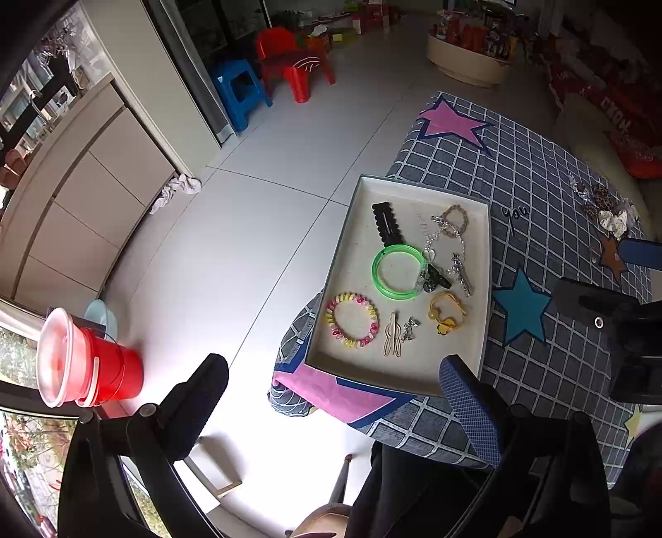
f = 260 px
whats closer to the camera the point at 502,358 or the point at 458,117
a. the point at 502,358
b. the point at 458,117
a
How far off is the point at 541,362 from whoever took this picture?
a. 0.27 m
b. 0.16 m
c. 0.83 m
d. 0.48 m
a
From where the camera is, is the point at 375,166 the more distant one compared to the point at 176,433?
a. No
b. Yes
b
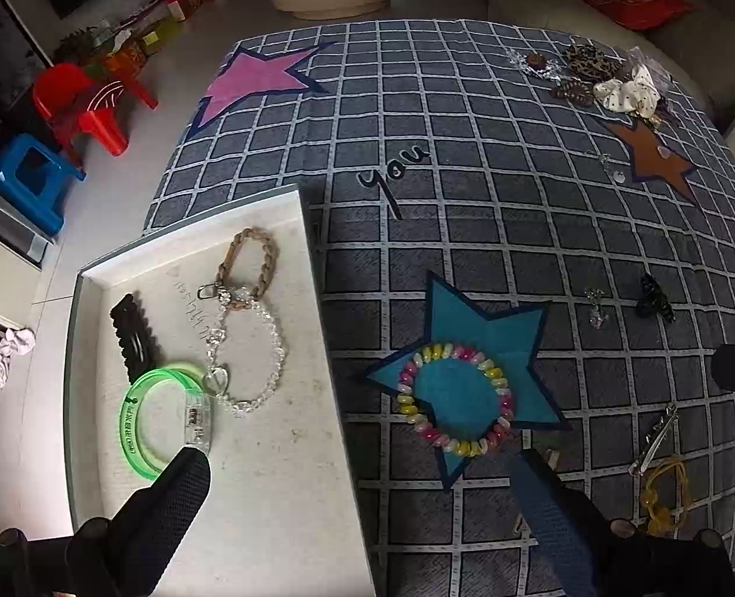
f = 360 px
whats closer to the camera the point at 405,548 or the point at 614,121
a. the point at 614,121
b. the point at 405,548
b
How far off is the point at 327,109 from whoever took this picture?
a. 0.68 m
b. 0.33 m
b
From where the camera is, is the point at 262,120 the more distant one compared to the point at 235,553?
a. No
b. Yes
b
